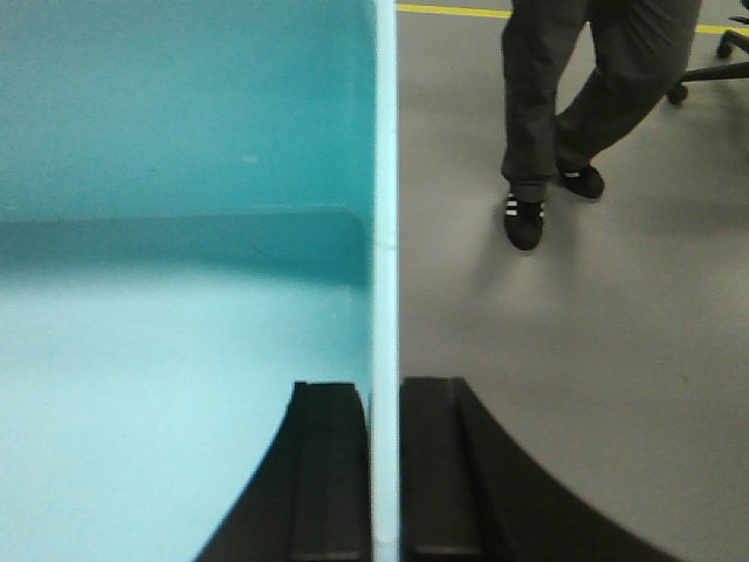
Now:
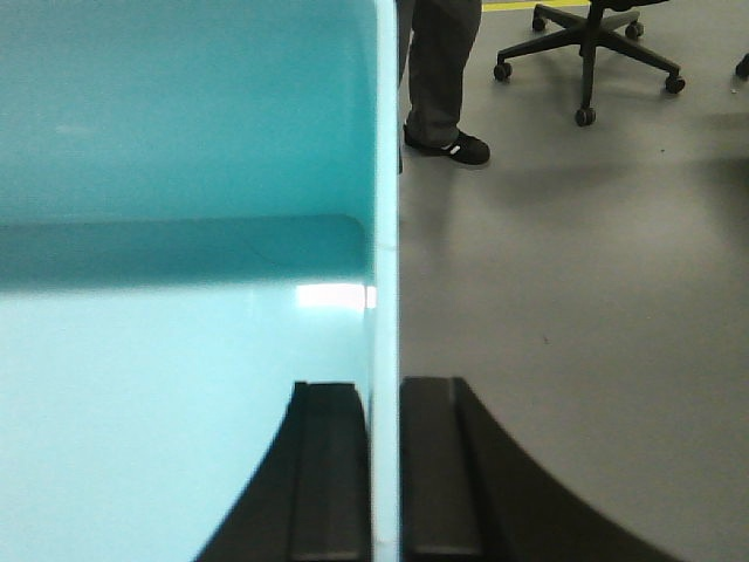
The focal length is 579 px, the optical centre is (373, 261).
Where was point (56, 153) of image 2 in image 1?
[164, 119]
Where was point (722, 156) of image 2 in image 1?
out of view
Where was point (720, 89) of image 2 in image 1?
out of view
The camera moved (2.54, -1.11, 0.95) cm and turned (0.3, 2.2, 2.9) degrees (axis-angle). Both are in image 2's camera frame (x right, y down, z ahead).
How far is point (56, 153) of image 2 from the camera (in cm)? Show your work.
Same point in image 1: (164, 119)
Lens distortion: small
Corrected for the turn = (164, 119) rotated by (-0.3, -2.2, -2.9) degrees = (132, 132)
Parallax in x = 132 - 56 = 76 px
Pixels from centre = 132 - 373 = -241 px
Depth = (focal length · move right - pixels from centre · move ahead) / parallax = (579 · 2.54 - (-241) · 0.95) / 76 = (1470.66 - (-228.95)) / 76 = 1699.61 / 76 = 22.4 cm
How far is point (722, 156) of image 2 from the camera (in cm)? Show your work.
Same point in image 1: out of view, so can't triangulate
Estimated depth ≈ 176.2 cm
